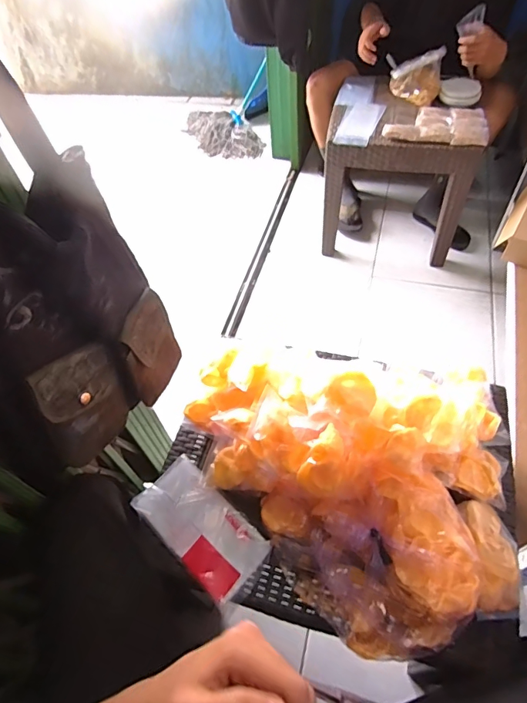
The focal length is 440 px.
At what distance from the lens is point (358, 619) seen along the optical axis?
0.552m

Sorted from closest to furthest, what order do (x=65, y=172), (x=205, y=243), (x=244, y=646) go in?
(x=244, y=646) → (x=65, y=172) → (x=205, y=243)

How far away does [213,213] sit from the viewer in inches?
73.96

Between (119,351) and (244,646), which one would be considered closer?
(244,646)

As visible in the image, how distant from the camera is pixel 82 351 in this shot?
55.0 cm

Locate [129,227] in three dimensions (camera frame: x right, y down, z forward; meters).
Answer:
(-0.538, -0.495, 1.750)

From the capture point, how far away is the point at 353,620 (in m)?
0.555

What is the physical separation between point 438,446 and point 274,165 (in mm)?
1681

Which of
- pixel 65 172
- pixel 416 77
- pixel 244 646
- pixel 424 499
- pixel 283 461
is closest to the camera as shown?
pixel 244 646

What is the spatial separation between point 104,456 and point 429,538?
24.97 inches

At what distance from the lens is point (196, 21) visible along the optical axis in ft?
6.823

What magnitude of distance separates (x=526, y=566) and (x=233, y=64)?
239.4 cm

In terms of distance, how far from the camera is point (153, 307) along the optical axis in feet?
2.168

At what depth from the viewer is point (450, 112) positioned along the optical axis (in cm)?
126.5

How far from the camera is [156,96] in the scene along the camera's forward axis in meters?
2.403

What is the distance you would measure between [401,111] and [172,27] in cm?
144.0

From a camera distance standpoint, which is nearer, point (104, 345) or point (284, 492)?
point (104, 345)

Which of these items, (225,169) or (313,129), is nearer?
(313,129)

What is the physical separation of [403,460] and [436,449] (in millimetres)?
49

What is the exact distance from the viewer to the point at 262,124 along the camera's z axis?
2.167m

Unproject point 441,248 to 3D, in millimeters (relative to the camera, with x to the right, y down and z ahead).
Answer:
(598, -345, 1465)

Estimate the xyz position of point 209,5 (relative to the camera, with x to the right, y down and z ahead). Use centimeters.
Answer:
(-24.7, -159.7, 201.5)

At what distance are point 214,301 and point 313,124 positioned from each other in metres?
0.733
